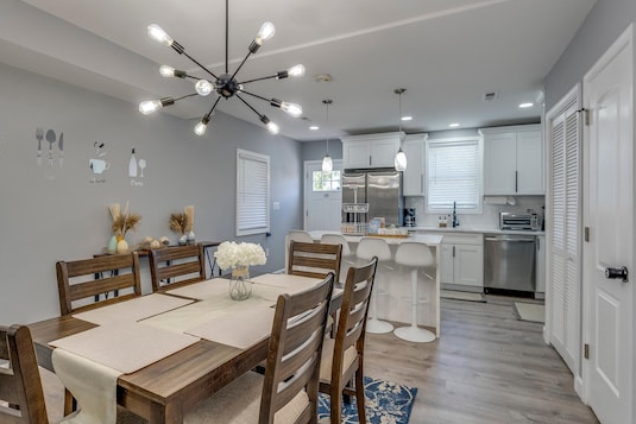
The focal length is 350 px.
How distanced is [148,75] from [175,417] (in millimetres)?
3059

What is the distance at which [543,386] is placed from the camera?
271cm

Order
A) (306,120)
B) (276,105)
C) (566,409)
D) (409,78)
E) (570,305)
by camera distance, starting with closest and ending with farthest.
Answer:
(276,105), (566,409), (570,305), (409,78), (306,120)

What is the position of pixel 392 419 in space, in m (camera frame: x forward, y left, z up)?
(2.23, -0.46, -1.29)

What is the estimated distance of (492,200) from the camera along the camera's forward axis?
5.87 m

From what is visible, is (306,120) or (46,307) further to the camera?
(306,120)

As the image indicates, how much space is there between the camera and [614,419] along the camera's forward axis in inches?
81.6

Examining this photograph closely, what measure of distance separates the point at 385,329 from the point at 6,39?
399cm

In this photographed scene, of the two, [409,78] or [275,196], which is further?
[275,196]

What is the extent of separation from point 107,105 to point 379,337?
3.51 metres

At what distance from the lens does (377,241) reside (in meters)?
3.65

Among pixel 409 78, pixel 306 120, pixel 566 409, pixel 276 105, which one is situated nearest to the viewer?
pixel 276 105

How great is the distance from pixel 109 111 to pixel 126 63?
0.53 m

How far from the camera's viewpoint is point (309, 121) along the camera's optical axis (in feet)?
17.6

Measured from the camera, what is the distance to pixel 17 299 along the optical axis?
2.52m

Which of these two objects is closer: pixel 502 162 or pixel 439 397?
pixel 439 397

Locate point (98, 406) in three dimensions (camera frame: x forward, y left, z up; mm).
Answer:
(1101, 721, -636)

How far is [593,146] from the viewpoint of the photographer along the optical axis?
235 cm

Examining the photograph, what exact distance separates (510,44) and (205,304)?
3064mm

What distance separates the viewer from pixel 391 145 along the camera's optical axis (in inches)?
231

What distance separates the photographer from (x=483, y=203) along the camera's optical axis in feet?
19.3

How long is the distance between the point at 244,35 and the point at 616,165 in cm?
258

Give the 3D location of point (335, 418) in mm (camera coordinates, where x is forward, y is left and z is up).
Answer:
(1712, -79, -996)
